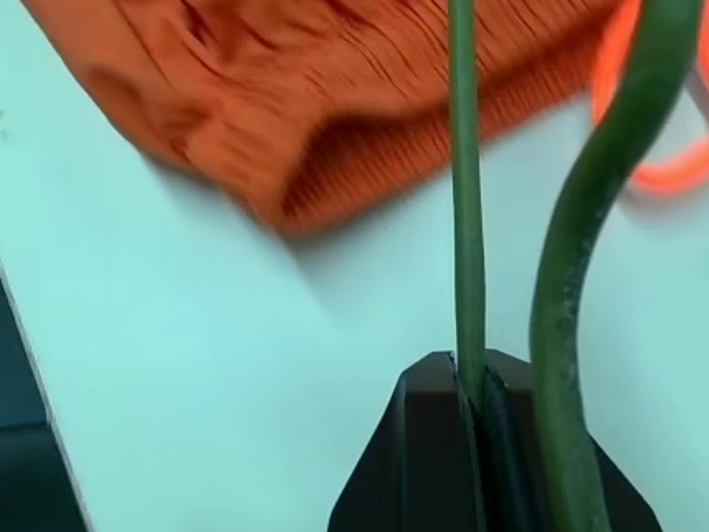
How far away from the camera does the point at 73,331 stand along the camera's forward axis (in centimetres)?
15.1

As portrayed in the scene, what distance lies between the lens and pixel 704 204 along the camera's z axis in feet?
0.44

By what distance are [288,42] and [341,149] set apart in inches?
1.18

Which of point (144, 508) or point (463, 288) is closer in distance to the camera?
point (463, 288)

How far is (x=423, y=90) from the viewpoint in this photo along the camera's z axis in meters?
0.14

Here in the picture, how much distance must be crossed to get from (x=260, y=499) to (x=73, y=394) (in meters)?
0.05

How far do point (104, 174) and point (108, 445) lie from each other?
0.06 metres

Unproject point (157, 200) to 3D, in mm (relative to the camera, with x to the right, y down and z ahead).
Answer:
(-46, -15, 157)

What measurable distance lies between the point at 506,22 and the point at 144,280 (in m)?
0.10

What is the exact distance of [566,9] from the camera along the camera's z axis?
0.456 ft

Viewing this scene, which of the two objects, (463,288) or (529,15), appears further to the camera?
(529,15)

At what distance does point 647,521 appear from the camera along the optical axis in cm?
6.2

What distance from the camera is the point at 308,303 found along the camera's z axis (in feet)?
0.47

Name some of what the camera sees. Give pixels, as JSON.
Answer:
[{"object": "wire", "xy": [458, 179]}]

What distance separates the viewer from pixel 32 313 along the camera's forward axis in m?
0.15

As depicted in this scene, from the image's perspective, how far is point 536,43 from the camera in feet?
0.46

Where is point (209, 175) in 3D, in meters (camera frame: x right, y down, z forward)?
(-0.031, -0.019, 0.143)
